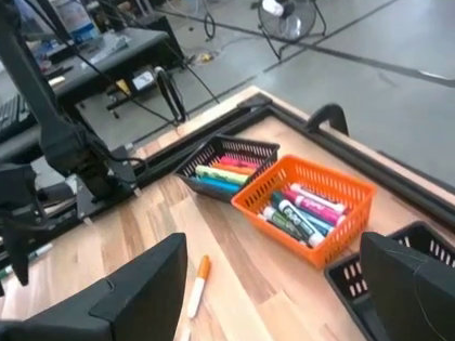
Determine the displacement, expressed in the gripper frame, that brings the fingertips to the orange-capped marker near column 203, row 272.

2.3 in left, 8.4 in down, 11.4 in forward

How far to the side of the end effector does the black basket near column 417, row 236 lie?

6.5 in right

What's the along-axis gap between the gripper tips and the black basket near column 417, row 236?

roughly 8.2 in

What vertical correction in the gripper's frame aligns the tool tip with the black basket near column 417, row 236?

4.5 in down

